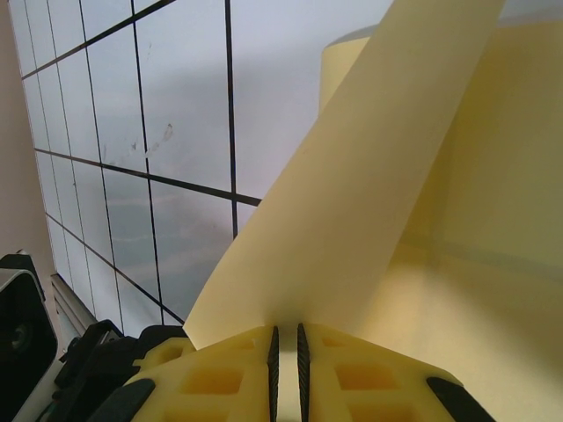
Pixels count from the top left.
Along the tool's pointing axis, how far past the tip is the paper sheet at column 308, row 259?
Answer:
I'd say 1.2 cm.
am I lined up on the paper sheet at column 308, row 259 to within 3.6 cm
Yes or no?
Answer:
yes
